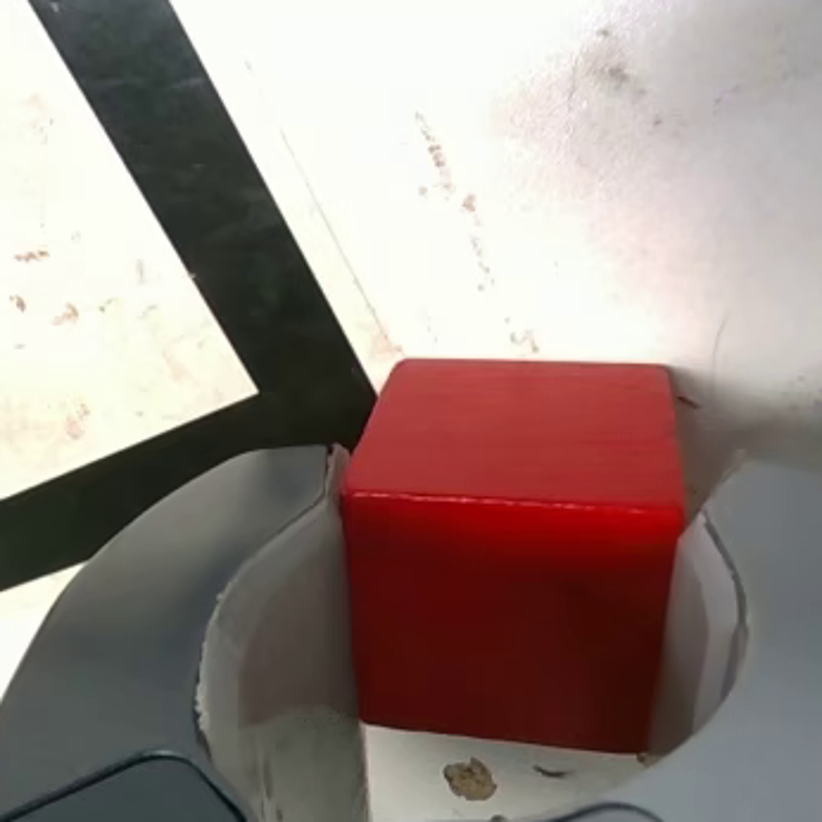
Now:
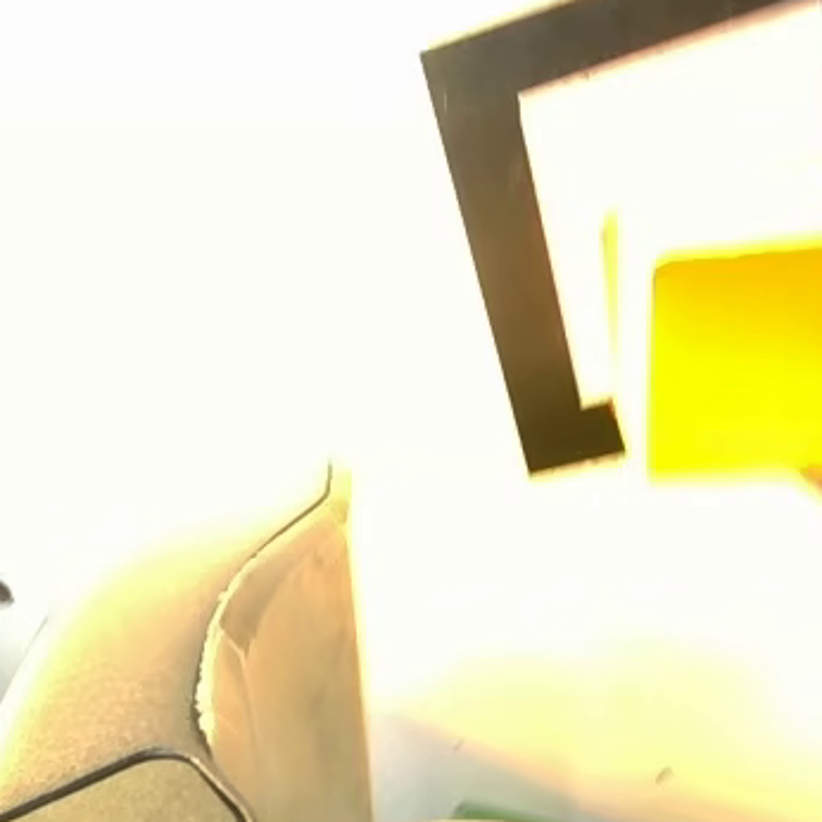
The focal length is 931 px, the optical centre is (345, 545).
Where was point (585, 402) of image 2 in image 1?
[4, 504]
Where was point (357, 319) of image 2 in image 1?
out of view
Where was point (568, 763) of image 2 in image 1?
out of view
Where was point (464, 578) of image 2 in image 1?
out of view
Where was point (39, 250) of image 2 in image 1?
out of view
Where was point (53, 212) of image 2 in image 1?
out of view
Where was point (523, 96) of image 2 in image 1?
out of view
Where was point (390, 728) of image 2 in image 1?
out of view
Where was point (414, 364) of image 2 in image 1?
out of view
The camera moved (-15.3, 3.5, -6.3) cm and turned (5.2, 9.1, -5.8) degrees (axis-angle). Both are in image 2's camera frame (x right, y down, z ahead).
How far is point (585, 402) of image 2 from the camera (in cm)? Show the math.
In image 1: (4, 504)
Lens distortion: small
Corrected for the turn = (4, 504) rotated by (-5.2, -9.1, 5.8) degrees = (-173, 544)
Disparity in x = -173 - 585 = -758 px
Pixels from centre = -173 - 345 = -518 px
Depth = (focal length * move right - pixels from centre * move ahead) / disparity = (931 * (-15.3) - (-518) * (-6.3)) / (-758) = (-14244.3 - 3263.4) / (-758) = -17507.7 / (-758) = 23.1 cm
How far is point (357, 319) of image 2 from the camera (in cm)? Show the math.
In image 1: out of view, so can't triangulate
Depth ~ 22.9 cm
